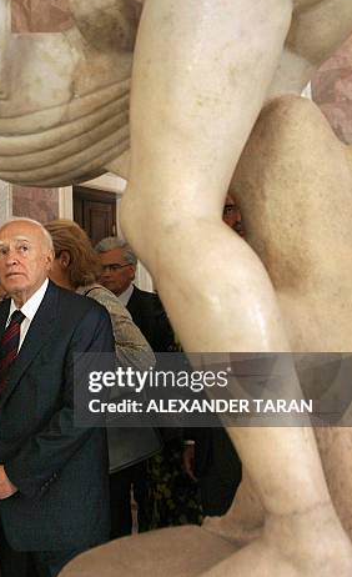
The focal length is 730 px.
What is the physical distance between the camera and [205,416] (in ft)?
7.22

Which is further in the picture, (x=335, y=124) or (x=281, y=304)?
(x=335, y=124)

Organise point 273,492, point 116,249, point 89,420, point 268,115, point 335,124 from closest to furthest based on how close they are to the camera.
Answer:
point 273,492 → point 268,115 → point 89,420 → point 116,249 → point 335,124

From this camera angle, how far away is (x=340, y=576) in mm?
1111

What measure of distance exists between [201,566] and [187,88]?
0.84 metres

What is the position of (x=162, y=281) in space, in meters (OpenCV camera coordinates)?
(-0.02, -0.01, 1.18)

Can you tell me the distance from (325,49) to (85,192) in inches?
246

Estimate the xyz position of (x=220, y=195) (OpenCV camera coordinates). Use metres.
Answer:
(0.07, -0.15, 1.18)

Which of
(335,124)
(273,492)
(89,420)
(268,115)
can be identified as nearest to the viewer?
(273,492)

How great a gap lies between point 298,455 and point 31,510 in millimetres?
1211

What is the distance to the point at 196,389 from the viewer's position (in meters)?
1.68

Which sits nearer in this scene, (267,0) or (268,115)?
(267,0)

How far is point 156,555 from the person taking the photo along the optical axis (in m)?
1.42

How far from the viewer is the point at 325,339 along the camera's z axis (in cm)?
130

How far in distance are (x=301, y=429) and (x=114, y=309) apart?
1524 mm

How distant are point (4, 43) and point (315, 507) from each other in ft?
3.08

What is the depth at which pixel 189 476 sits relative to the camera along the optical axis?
112 inches

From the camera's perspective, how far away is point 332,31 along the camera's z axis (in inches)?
53.4

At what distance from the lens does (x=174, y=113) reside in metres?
1.15

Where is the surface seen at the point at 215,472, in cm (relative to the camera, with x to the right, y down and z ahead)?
(13, 61, 245)

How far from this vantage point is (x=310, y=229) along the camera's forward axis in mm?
1304

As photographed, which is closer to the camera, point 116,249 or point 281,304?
point 281,304

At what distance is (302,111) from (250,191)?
0.57 feet
